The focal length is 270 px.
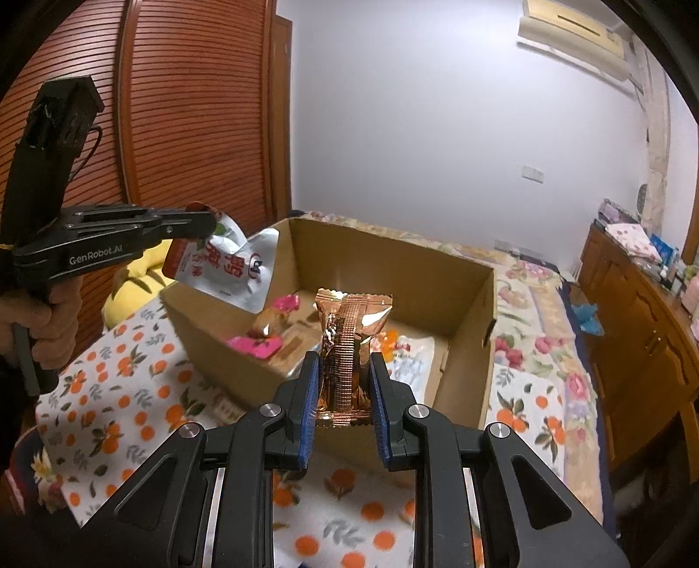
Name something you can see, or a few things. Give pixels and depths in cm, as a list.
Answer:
- copper foil snack bag (349, 341): 11.1 cm
- open cardboard box (393, 258): 35.0 cm

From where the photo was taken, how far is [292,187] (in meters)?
2.303

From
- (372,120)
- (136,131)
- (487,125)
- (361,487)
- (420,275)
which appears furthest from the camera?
(372,120)

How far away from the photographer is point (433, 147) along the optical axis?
5.433ft

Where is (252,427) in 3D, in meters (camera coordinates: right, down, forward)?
(-0.026, 0.040, 0.068)

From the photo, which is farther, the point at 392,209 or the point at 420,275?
the point at 392,209

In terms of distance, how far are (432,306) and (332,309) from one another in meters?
0.263

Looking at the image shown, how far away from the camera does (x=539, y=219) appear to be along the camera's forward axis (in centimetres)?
155.5

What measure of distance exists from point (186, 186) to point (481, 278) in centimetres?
96.8

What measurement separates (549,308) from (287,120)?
221.8 centimetres

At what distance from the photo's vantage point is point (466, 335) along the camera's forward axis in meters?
0.285

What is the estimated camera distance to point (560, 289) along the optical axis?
0.971 metres

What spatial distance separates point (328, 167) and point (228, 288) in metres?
2.124

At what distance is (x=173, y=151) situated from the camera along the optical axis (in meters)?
0.698

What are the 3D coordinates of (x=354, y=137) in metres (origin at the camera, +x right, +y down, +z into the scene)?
(0.093, -1.180, 1.850)

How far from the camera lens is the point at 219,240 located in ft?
0.634

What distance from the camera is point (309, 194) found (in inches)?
89.90

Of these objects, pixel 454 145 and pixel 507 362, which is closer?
pixel 507 362
